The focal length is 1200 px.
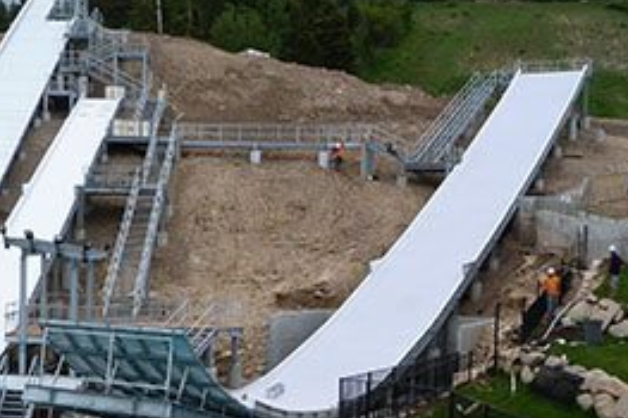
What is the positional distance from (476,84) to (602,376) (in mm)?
23179

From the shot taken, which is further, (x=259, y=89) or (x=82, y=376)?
(x=259, y=89)

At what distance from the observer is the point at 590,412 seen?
18261mm

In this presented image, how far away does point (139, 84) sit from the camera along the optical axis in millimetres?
41356

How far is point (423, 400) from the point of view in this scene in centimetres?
2254

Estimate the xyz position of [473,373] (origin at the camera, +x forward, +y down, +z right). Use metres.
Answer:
(22.79, 3.11, 3.01)

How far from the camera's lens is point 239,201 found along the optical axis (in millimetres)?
33355

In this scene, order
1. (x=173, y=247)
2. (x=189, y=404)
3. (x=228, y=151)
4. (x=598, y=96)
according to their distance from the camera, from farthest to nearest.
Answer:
(x=598, y=96) > (x=228, y=151) > (x=173, y=247) > (x=189, y=404)

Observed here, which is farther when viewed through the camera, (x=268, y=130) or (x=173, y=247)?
(x=268, y=130)

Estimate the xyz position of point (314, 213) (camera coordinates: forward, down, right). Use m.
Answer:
(32.80, 0.14, -0.01)

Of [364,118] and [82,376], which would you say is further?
[364,118]

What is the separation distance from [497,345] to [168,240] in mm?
11194

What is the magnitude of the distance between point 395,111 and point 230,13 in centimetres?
1935

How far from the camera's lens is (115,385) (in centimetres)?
2137

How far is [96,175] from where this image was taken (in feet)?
109

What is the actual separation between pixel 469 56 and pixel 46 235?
36944mm

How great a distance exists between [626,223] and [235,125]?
15.8 meters

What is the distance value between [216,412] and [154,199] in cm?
1141

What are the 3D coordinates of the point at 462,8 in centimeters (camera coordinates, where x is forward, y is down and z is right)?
(7427, -1195, 879)

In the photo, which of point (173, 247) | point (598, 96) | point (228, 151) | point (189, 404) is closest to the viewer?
point (189, 404)

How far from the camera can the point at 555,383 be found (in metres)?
19.4

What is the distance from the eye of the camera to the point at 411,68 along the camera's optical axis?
201ft

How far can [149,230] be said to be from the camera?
30.6 meters
